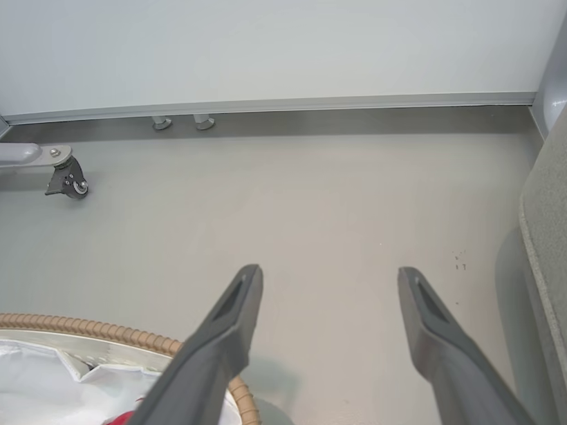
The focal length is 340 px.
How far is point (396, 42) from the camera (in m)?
0.442
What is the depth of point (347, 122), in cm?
60.6
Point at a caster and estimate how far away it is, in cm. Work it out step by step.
Position in the image: (66, 184)
Edges: (66, 194), (71, 156)
Apparent span = √((71 − 66)² + (194 − 156)²) = 38 px
Real span ≈ 6.3 cm
Depth = focal length × real span ÷ apparent span = 340 × 6.3 ÷ 38 = 56.4 cm
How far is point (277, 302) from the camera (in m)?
0.407
